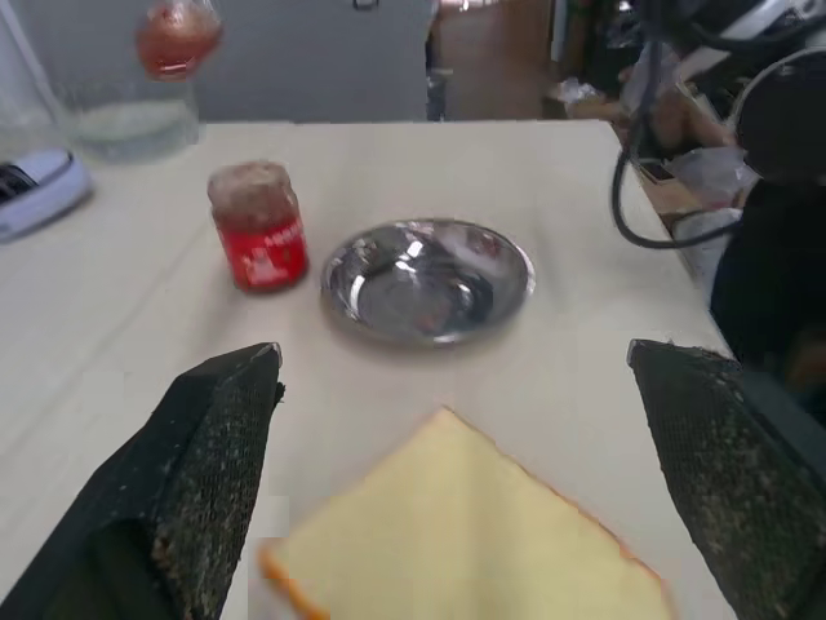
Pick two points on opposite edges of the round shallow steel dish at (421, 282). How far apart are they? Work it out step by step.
True size ≈ 13.5 cm
Opposite edges: (322, 282), (533, 282)
Apparent size = 533 − 322 = 211 px
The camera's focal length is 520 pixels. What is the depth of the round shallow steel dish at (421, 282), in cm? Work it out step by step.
Depth = focal length × true size ÷ apparent size = 520 × 13.5 ÷ 211 = 33.3 cm
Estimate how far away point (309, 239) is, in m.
0.420
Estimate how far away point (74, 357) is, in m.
0.321
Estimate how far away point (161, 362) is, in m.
0.314
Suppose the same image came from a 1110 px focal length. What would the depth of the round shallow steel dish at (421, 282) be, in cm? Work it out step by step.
Depth = focal length × true size ÷ apparent size = 1110 × 13.5 ÷ 211 = 71.0 cm
